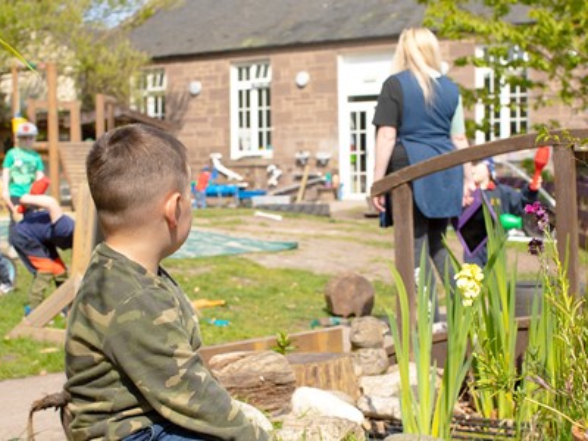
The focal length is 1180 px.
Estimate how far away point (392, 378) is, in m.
5.37
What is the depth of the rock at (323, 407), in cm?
486.9
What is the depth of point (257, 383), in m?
5.18
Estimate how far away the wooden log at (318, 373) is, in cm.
543.0
